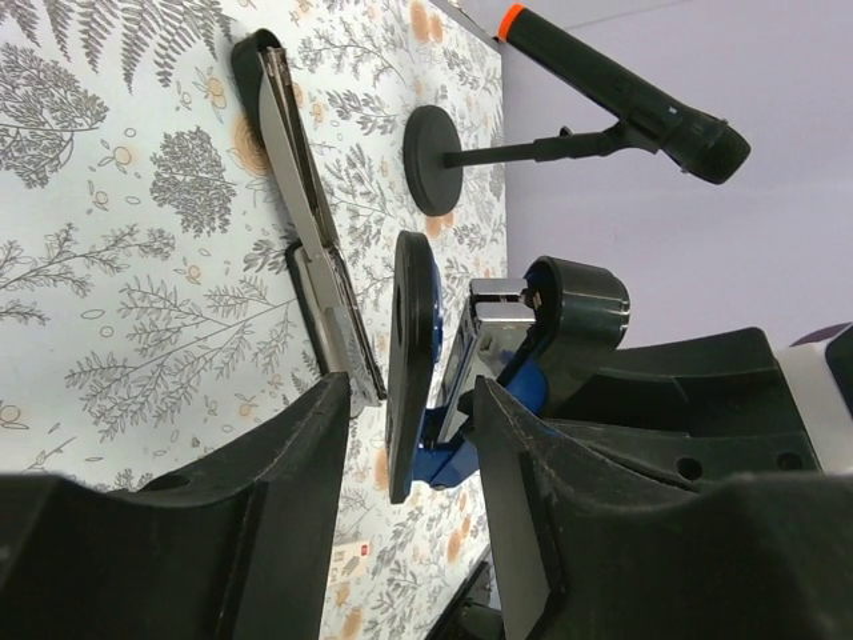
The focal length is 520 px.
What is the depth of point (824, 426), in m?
0.19
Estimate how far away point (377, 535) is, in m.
0.50
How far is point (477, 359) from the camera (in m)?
0.15
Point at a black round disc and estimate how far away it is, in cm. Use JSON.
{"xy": [431, 136], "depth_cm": 53.3}
